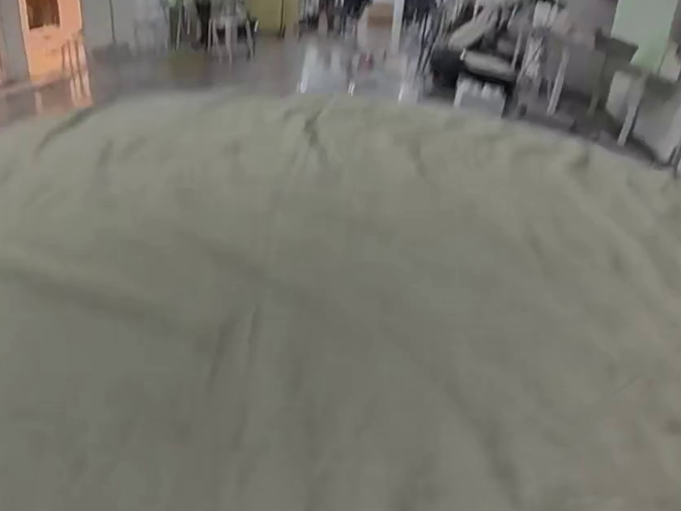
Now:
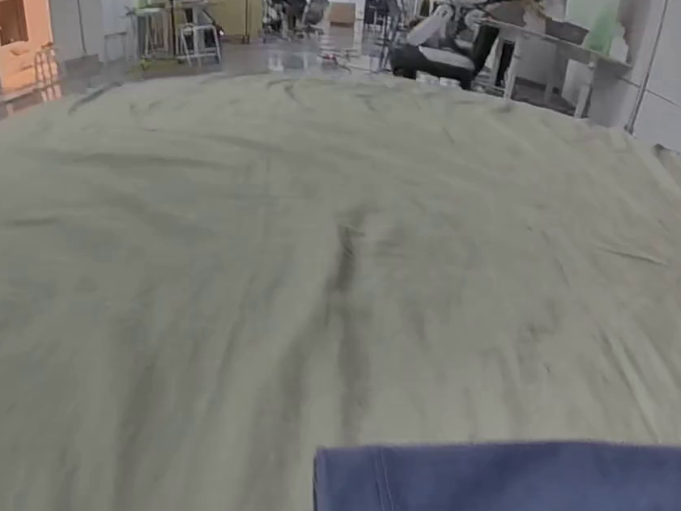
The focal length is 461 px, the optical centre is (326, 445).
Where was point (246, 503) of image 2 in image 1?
out of view
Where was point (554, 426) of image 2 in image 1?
out of view
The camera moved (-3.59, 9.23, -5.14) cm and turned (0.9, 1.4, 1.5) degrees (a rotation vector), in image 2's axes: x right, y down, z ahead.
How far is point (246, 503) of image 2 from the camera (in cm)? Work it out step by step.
In image 1: out of view, so can't triangulate
Estimated depth ≈ 16.3 cm
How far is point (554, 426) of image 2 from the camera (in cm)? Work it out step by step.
In image 1: out of view, so can't triangulate
Estimated depth ≈ 19.3 cm
